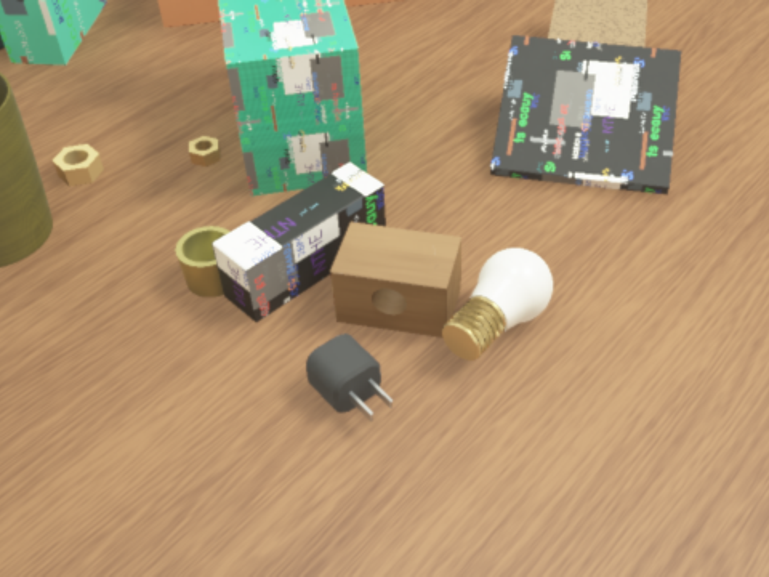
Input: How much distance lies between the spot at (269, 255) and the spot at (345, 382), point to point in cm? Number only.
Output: 9.1
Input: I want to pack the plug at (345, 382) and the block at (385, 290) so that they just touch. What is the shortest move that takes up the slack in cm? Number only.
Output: 2.7
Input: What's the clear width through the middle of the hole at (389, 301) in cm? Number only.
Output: 2.0
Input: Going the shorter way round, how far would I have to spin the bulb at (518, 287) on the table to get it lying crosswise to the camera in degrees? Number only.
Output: 51
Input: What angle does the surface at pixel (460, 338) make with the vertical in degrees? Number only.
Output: 1
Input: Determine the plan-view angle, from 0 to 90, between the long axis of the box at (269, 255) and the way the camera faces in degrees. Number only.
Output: 50
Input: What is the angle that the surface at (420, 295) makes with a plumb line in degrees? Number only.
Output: 0
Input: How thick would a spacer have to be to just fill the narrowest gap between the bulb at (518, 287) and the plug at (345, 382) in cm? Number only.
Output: 3.9
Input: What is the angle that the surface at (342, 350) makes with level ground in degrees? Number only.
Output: 1
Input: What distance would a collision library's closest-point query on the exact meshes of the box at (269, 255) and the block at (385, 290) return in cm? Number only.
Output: 0.9
